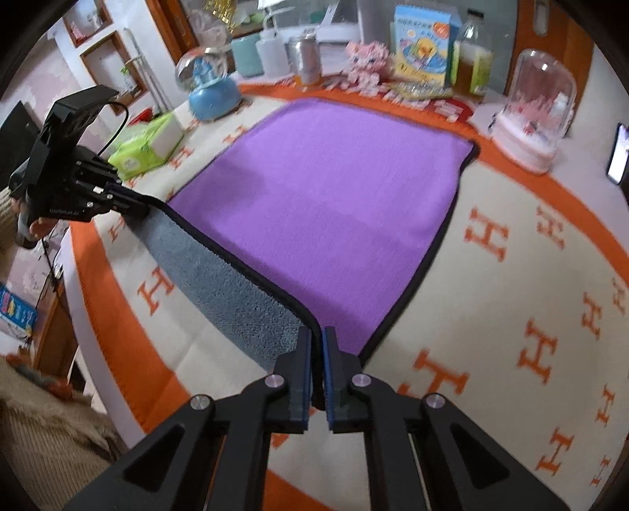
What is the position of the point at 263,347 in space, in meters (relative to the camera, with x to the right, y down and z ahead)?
(-0.035, 0.052, 0.154)

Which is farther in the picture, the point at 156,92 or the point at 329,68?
the point at 156,92

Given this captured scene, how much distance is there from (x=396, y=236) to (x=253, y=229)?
0.128m

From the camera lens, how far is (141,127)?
29.2cm

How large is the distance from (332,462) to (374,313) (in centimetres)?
11.5

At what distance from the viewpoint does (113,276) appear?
0.235 metres

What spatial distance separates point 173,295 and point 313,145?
0.742 ft

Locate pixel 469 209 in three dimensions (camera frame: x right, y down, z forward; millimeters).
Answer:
(151, -59, 197)

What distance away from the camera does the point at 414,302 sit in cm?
17.0

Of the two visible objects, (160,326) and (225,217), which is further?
(225,217)

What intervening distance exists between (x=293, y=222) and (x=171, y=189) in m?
0.206

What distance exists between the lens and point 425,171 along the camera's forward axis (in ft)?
0.704

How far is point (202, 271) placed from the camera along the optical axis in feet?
0.588

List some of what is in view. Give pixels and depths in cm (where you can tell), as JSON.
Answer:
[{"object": "tin", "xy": [309, 59]}, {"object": "bottle", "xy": [472, 59]}, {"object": "phone", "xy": [617, 153]}, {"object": "domed pink music box", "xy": [535, 114]}, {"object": "grey underside", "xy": [220, 291], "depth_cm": 17.1}, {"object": "blue snow globe", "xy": [208, 87], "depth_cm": 29.5}]

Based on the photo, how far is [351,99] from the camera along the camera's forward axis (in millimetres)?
314

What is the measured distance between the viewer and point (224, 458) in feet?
0.141

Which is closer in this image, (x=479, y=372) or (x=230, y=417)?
(x=230, y=417)

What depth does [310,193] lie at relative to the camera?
22.6 cm
